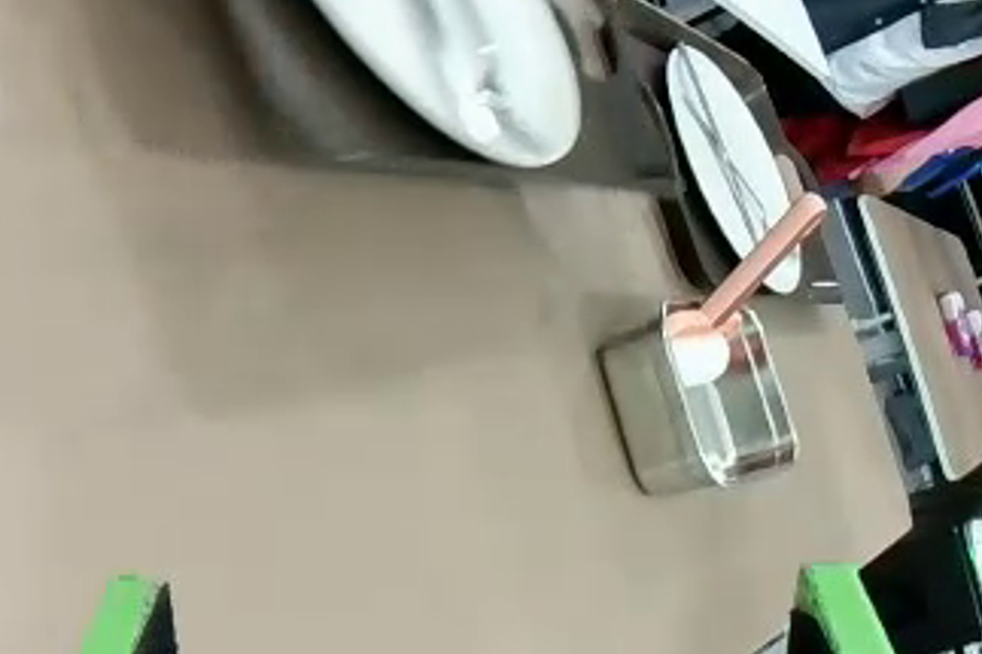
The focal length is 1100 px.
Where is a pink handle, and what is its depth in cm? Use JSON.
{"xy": [798, 223], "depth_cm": 69.0}
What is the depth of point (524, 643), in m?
0.544
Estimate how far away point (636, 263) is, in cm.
81.3
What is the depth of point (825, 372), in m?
1.102
